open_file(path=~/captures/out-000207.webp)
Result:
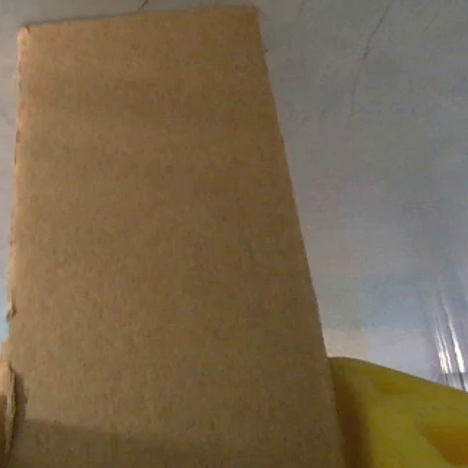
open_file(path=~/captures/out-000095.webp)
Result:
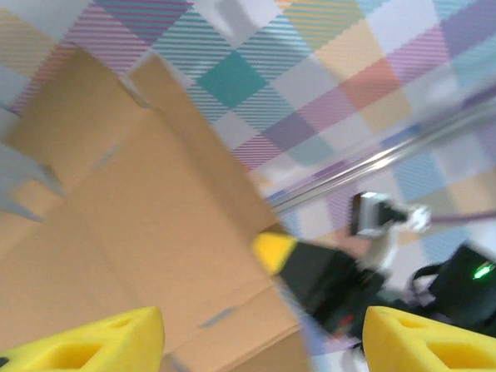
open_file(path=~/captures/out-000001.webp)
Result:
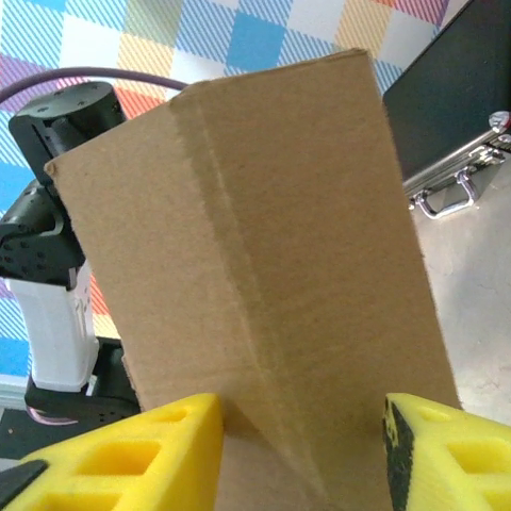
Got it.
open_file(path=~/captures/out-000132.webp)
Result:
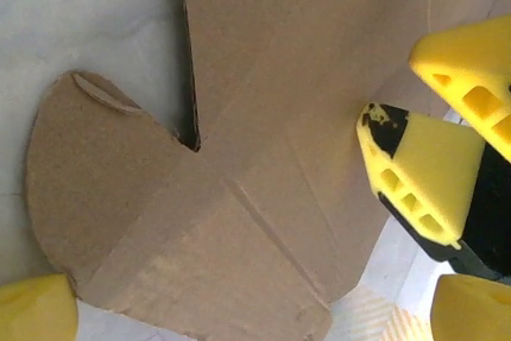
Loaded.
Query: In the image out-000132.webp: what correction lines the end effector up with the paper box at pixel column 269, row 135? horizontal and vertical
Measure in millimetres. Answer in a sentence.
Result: The end effector points straight at the paper box at pixel column 269, row 135 after shifting 5 millimeters to the right and 5 millimeters up.
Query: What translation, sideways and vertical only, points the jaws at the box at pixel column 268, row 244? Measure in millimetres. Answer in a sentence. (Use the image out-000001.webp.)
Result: The gripper is lined up with the box at pixel column 268, row 244 once it moves 7 millimeters to the left and 37 millimeters up.
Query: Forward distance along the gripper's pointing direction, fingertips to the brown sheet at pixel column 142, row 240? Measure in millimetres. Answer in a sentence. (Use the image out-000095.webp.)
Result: Along the tool axis, the brown sheet at pixel column 142, row 240 sits beyond the tool tip by 190 millimeters.
